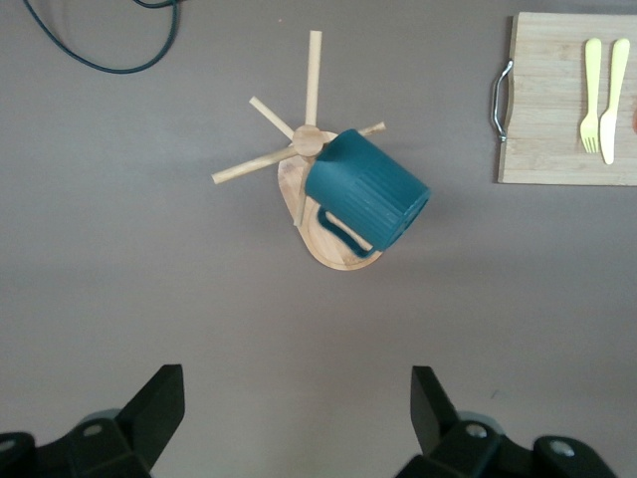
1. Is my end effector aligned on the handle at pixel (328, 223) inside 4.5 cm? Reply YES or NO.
NO
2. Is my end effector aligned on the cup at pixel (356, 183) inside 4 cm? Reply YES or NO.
NO
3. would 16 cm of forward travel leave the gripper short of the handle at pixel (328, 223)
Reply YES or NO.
YES
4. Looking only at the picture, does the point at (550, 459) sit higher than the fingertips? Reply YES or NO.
NO
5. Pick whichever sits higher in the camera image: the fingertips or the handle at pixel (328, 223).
the handle at pixel (328, 223)
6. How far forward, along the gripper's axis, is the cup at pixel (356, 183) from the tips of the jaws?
18.7 cm
